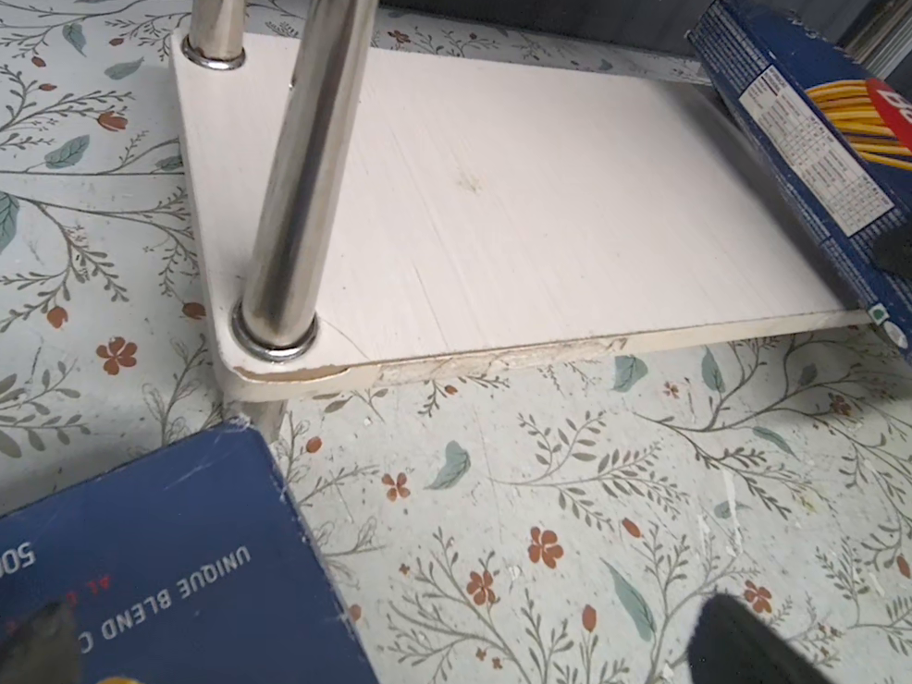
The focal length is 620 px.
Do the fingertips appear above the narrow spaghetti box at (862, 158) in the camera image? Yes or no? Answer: No.
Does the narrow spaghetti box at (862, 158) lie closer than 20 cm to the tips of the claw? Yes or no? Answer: No.
